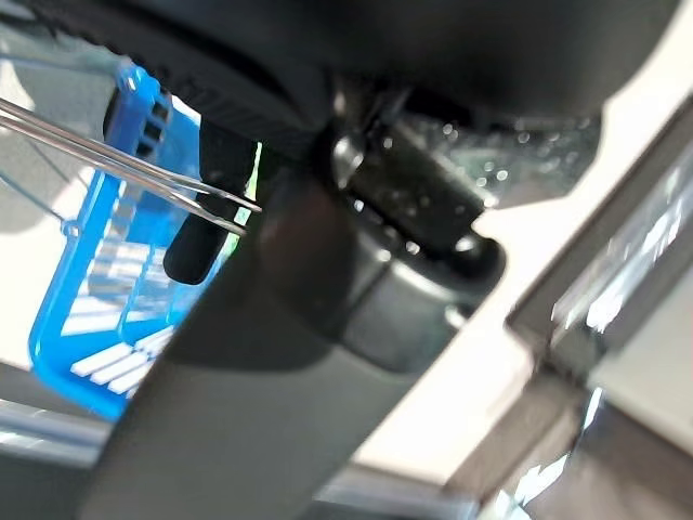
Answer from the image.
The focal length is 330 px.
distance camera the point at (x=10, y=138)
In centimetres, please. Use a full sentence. The camera is separated from the point at (x=10, y=138) by 38.9 cm.
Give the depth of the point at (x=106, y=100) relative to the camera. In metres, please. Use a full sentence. The point at (x=106, y=100) lies at roughly 0.420 m from the camera.
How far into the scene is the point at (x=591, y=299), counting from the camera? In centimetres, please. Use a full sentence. The point at (x=591, y=299) is at a depth of 81.0 cm.
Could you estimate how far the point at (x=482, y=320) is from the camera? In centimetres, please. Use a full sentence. Along the camera's viewing axis, the point at (x=482, y=320) is 93.5 cm out.
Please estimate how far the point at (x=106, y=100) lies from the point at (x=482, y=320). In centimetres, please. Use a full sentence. The segment joining the point at (x=106, y=100) and the point at (x=482, y=320) has a length of 94.0 cm.
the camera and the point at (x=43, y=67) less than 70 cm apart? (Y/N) Y
